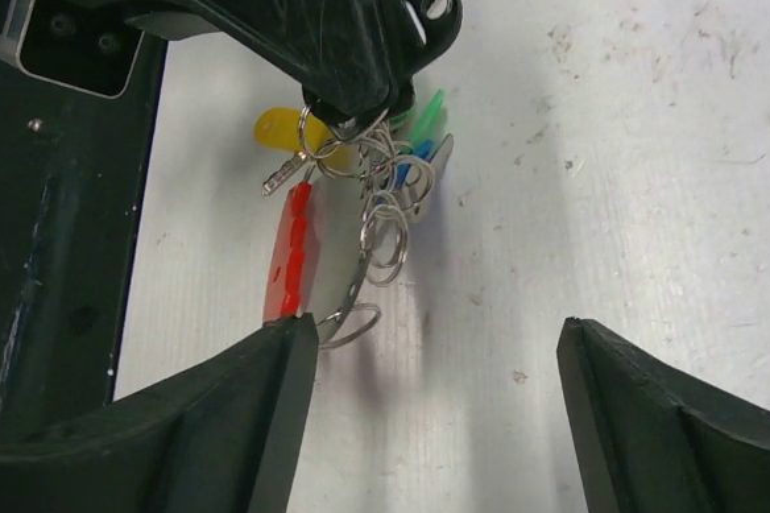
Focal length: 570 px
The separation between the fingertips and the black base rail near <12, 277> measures 11.1 inches.
